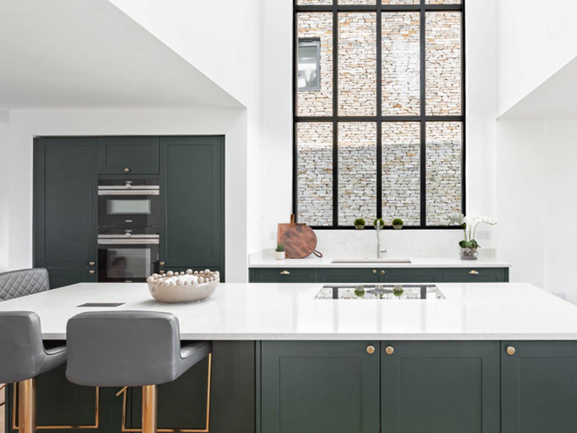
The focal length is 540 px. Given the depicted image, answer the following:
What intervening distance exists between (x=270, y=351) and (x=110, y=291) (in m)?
1.52

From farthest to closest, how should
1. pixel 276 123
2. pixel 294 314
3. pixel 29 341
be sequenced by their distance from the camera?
1. pixel 276 123
2. pixel 294 314
3. pixel 29 341

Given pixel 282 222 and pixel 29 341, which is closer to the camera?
pixel 29 341

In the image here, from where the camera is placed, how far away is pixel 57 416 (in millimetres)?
2531

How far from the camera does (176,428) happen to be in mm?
2477

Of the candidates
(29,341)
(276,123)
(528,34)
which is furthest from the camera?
(276,123)

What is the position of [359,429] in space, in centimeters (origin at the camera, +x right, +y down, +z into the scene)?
(31, 93, 237)

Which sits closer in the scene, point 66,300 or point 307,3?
point 66,300

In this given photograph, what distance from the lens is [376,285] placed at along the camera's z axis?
3629mm

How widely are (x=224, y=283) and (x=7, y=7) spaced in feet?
8.55

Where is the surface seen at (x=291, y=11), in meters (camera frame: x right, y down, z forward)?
(0.03, -2.24, 5.86)

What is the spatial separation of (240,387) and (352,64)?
4.37m

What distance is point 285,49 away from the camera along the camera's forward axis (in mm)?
5848

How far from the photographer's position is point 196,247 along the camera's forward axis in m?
4.85

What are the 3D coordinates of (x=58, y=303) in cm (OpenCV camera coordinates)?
(-128, 48, 296)

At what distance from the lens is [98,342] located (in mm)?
2054

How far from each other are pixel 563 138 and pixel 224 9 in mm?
3594

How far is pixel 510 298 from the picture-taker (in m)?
3.16

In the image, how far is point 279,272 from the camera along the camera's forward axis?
502cm

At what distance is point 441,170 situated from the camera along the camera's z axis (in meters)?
5.86

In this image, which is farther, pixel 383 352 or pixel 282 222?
pixel 282 222

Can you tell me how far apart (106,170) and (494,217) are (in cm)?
385

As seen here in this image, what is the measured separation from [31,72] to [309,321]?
8.12 ft
